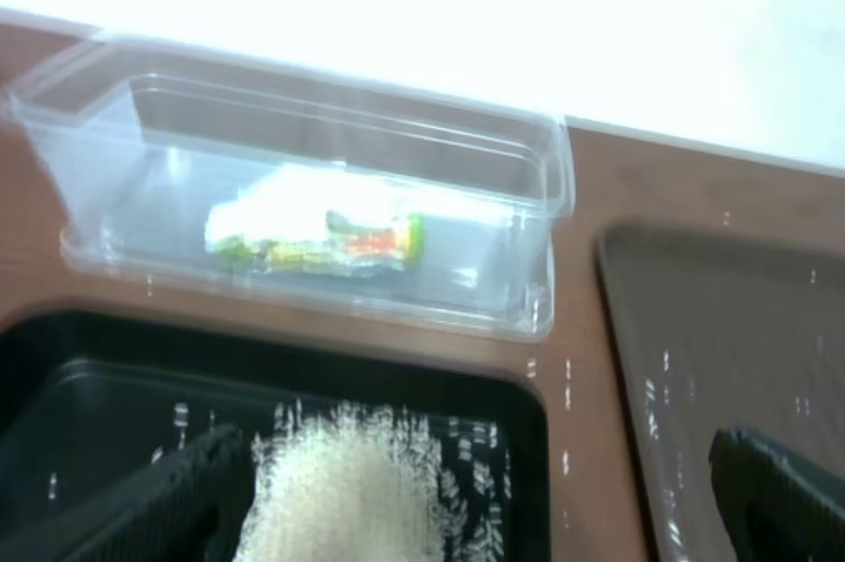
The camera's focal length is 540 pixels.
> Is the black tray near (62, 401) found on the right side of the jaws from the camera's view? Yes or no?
No
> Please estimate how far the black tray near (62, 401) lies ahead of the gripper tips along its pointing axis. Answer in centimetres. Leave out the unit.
14.2
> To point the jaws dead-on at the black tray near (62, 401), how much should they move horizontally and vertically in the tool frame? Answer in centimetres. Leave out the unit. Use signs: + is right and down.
[-21.2, 11.0]
